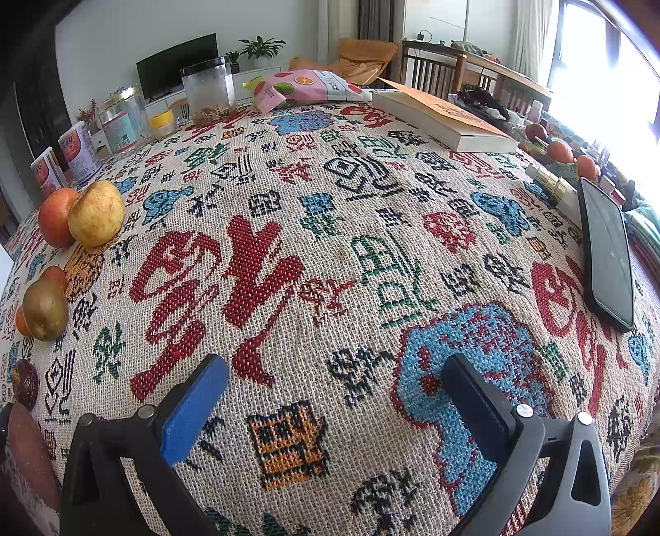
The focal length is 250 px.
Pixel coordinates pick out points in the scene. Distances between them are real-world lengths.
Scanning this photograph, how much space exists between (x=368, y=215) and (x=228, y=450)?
0.161 m

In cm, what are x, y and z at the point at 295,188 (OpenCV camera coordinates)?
(-3.0, -7.5, 18.8)

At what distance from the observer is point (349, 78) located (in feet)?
4.236

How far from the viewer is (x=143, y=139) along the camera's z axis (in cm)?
30.5

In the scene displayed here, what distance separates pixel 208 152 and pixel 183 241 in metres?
0.163

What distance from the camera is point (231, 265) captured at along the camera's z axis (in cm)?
14.6

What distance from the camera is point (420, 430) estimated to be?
0.302 feet

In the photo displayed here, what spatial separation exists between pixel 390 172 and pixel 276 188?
0.095 metres

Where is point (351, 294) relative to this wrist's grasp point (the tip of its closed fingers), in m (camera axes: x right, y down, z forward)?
(0.008, -0.031, 0.004)

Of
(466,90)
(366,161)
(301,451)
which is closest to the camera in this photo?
(301,451)

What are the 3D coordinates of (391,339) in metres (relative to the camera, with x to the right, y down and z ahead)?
(0.028, 0.027, 0.118)

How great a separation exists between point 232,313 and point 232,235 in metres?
0.062

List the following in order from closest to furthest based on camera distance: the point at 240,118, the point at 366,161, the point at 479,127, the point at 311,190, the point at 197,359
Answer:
the point at 197,359, the point at 311,190, the point at 366,161, the point at 479,127, the point at 240,118

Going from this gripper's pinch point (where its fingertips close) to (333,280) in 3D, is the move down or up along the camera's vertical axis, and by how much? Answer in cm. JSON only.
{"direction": "up", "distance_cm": 3.8}

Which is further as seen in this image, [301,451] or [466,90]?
[466,90]

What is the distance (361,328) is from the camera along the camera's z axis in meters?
0.122

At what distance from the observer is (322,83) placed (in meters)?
0.325

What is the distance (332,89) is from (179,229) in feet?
1.128

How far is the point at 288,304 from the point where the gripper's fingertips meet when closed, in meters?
0.035

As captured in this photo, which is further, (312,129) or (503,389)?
(312,129)

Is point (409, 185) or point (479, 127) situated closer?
point (409, 185)

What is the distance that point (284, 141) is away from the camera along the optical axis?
0.811 ft

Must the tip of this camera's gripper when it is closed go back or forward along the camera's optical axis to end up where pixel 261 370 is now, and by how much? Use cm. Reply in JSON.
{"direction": "back", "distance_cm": 1.9}

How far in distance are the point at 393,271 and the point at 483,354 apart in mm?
69

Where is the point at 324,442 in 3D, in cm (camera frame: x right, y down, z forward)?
(-0.4, 6.6, 9.1)

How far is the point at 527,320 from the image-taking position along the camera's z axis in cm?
11.9

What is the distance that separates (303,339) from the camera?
0.389 ft
